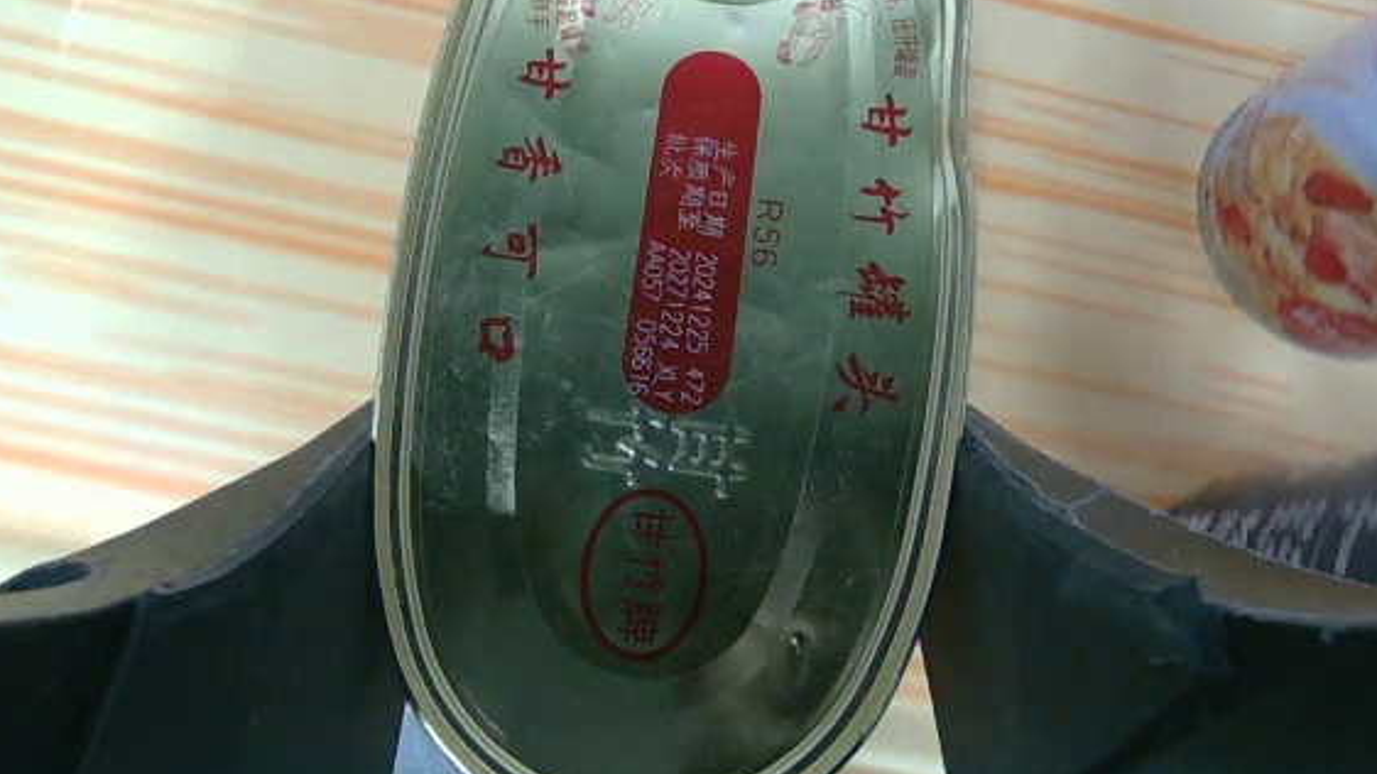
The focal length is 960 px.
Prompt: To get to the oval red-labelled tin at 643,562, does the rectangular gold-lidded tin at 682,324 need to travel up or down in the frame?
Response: Down.

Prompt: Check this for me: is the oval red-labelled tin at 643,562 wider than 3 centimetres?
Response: No.

